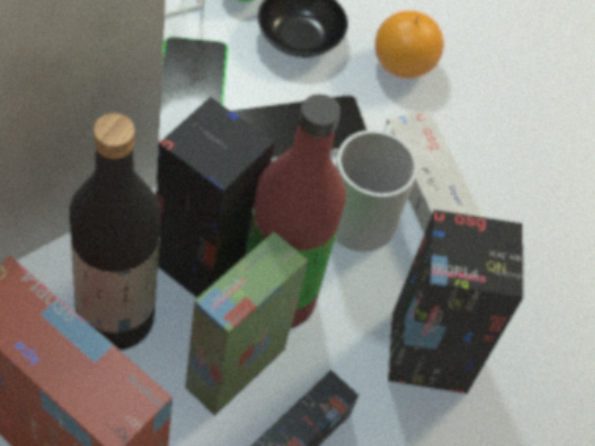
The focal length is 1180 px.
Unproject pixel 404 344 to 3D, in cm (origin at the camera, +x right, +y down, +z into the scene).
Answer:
(9.4, 10.7, 106.3)

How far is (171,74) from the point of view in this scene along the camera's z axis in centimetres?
128.2

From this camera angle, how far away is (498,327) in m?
1.018

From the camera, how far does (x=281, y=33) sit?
1.338m

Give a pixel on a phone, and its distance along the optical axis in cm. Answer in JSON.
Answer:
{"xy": [190, 77], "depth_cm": 128.3}

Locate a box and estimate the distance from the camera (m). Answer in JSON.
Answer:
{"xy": [244, 322], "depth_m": 0.960}

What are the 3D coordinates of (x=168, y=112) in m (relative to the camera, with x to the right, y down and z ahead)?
(-0.138, -0.118, 1.254)

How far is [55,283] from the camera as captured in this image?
113.9 cm

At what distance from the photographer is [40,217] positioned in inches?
43.79

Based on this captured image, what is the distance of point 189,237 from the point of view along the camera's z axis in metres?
1.072

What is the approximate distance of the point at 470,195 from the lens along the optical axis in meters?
1.207

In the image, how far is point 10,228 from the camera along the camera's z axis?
1.093 m
